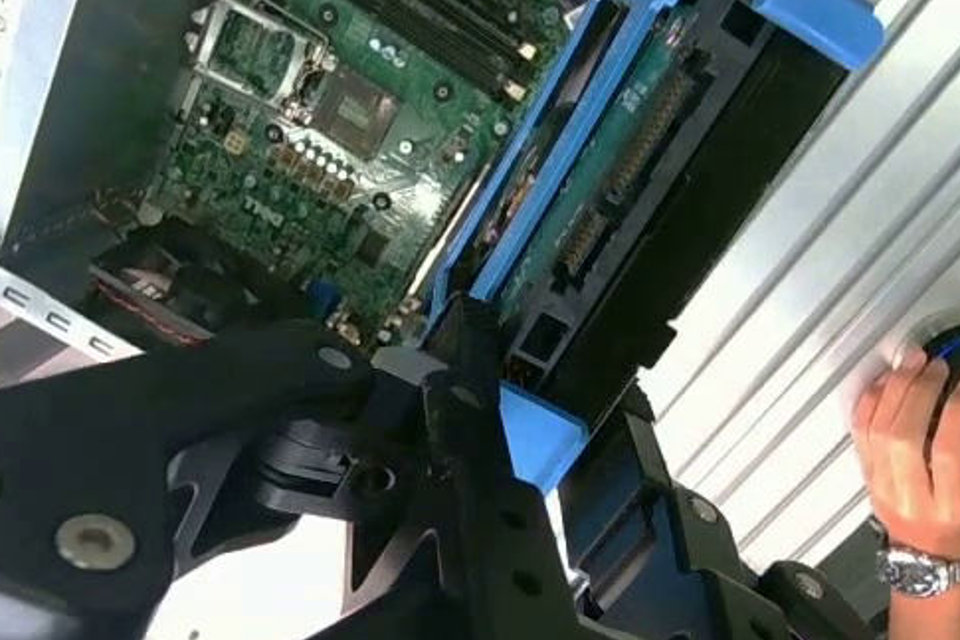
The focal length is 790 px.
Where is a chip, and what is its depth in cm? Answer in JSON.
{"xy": [357, 109], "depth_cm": 45.6}
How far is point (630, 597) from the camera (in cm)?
11.9
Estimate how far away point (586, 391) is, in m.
0.136
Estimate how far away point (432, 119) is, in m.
0.456
